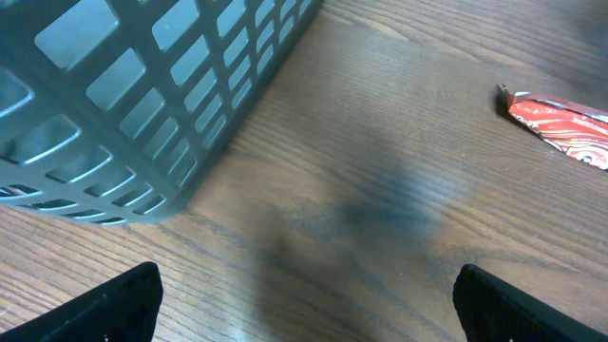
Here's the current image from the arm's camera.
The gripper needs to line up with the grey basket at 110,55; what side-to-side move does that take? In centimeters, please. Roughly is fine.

Left by 6 cm

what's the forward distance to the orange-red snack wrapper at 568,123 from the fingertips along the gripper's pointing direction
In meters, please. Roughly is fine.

About 0.17 m

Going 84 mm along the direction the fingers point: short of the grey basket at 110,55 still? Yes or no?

No

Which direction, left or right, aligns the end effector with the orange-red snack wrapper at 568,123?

Right

